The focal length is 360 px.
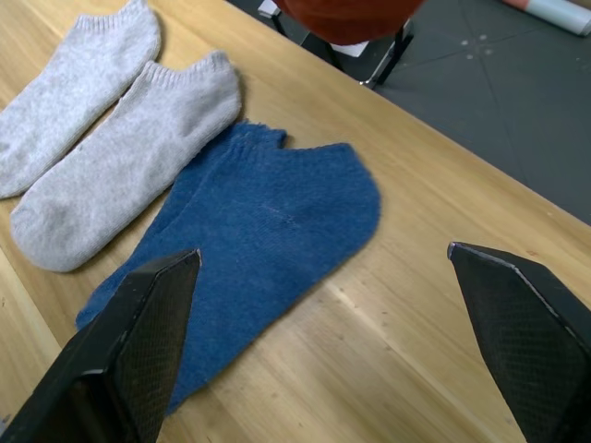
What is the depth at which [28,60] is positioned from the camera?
0.31 metres

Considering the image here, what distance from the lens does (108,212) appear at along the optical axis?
0.780ft

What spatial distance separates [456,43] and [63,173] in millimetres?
1045

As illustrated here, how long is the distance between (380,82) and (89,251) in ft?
2.92

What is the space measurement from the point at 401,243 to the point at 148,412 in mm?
152

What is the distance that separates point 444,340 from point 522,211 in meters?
0.08

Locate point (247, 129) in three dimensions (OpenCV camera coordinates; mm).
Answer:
(-31, -58, 228)

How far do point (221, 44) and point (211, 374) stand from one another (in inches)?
8.64

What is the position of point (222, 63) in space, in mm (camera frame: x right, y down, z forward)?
(-49, -104, 236)

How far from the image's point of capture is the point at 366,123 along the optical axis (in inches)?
8.43

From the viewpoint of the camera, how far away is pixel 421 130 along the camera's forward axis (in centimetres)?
20.4

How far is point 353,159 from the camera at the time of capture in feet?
0.67

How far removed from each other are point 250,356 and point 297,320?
0.106 ft

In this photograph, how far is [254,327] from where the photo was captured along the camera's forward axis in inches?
7.59

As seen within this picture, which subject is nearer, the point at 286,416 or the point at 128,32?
the point at 286,416

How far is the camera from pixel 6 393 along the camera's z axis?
225mm

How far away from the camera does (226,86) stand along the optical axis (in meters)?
0.23

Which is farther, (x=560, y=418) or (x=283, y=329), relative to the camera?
(x=283, y=329)

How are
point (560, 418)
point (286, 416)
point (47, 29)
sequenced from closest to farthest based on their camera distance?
point (560, 418)
point (286, 416)
point (47, 29)

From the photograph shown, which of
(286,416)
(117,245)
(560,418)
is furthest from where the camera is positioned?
(117,245)

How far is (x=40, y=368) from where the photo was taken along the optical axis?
0.733 feet

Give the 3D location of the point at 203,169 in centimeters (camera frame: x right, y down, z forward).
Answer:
(-5.9, -3.3, 23.0)

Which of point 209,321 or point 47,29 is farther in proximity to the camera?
point 47,29
